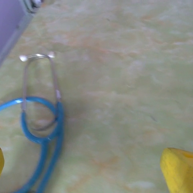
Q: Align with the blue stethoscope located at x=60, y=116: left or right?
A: left
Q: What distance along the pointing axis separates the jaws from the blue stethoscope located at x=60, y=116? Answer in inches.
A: 4.8in
